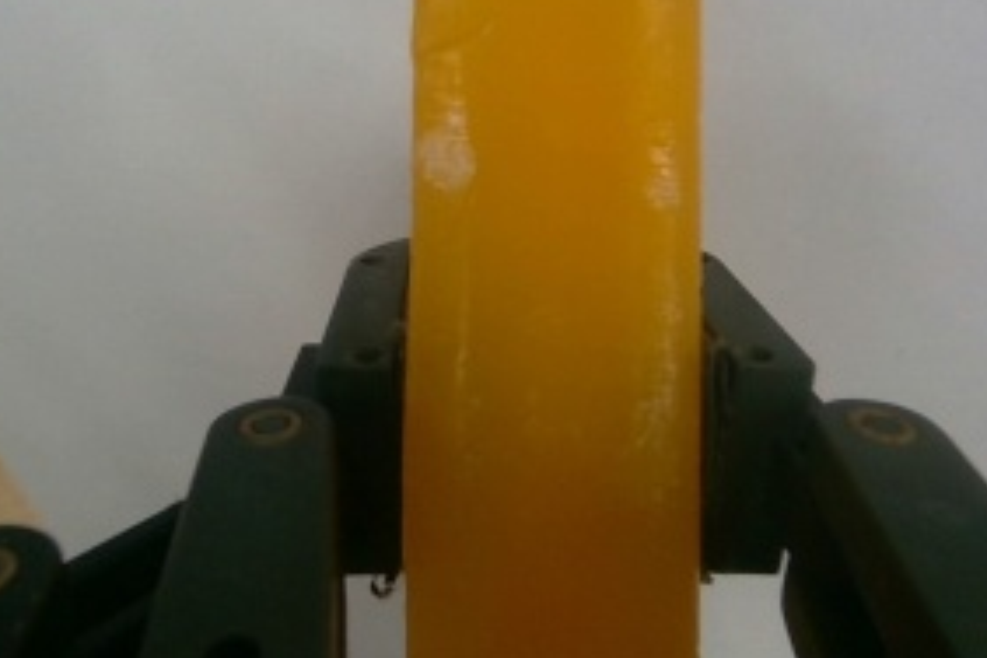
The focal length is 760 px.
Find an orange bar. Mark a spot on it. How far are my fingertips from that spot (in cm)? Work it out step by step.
Where the fingertips would meet: pixel (523, 317), depth ~ 11.2 cm
Orange bar: pixel (554, 327), depth ~ 7.6 cm
Forward = object depth - fingertip depth = 7.6 - 11.2 = -3.6 cm
Right of the fingertips ~ 0.0 cm
Down from the fingertips ~ -0.2 cm
Distance = sqrt(forward**2 + right**2 + down**2) = sqrt((-3.6)**2 + 0.0**2 + (-0.2)**2) = 3.6 cm
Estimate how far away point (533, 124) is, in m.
0.077
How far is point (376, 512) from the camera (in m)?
0.081
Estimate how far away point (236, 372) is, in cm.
18.5
